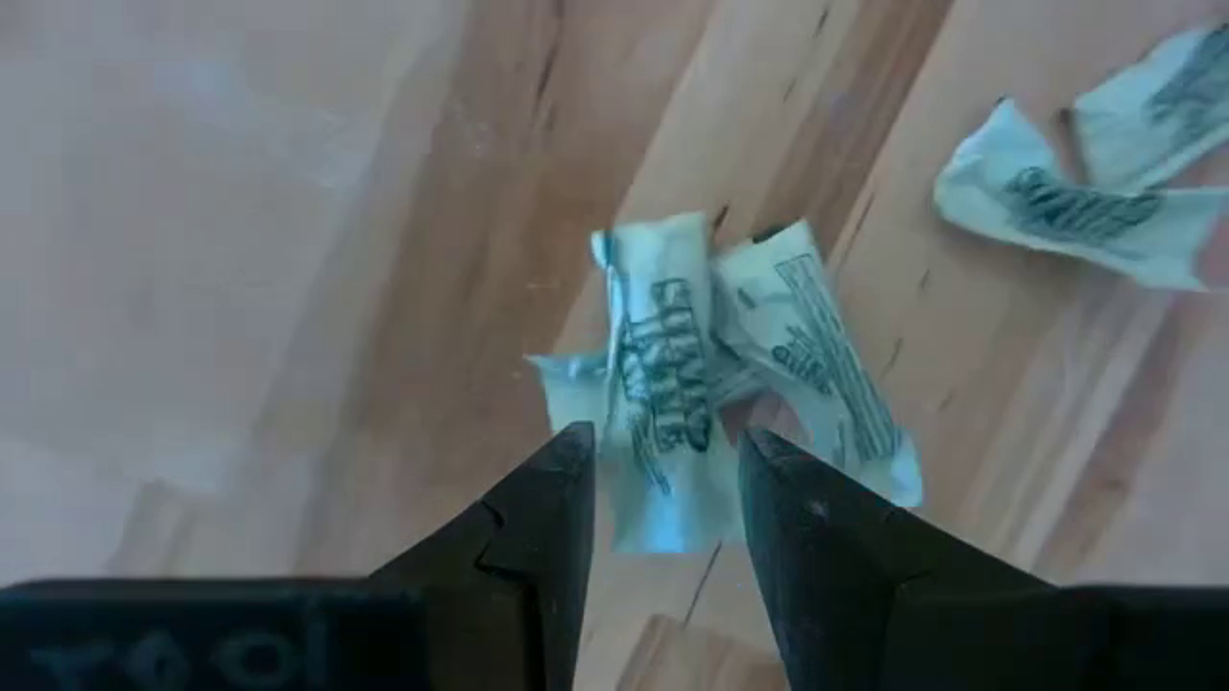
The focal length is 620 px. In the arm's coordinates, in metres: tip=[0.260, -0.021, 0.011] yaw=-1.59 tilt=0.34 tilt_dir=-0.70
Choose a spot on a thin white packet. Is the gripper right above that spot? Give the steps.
Thin white packet: at (782, 333)
Spot straight below the gripper: (676, 459)
Offset right in the image ≈ 0.022 m
Offset up in the image ≈ 0.022 m
Image right, in the arm's axes = (cos(yaw), sin(yaw)) = (cos(-1.59), sin(-1.59)) = (-0.019, -1.000)
Image up, in the arm's axes = (-sin(yaw), cos(yaw)) = (1.000, -0.019)
Move = offset right · image right + offset up · image up = 0.022 · (-0.019, -1.000) + 0.022 · (1.000, -0.019) = (0.022, -0.022) m
Goal = tip + move = (0.260, -0.021) + (0.022, -0.022) = (0.282, -0.043) m
Distance to move = √(0.022² + (-0.022)²) = 0.031 m
Lined up (within 0.02 m)? 0.031 ≥ 0.02, so no
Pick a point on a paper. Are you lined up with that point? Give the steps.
Paper: at (1149, 121)
Spot straight below the gripper: (676, 459)
Offset right in the image ≈ 0.110 m
Offset up in the image ≈ 0.067 m
Image right, in the arm's axes = (cos(yaw), sin(yaw)) = (cos(-1.59), sin(-1.59)) = (-0.019, -1.000)
Image up, in the arm's axes = (-sin(yaw), cos(yaw)) = (1.000, -0.019)
Move = offset right · image right + offset up · image up = 0.110 · (-0.019, -1.000) + 0.067 · (1.000, -0.019) = (0.065, -0.111) m
Goal = tip + move = (0.260, -0.021) + (0.065, -0.111) = (0.325, -0.132) m
Distance to move = √(0.065² + (-0.111)²) = 0.129 m
Lined up (within 0.02 m)? 0.129 ≥ 0.02, so no
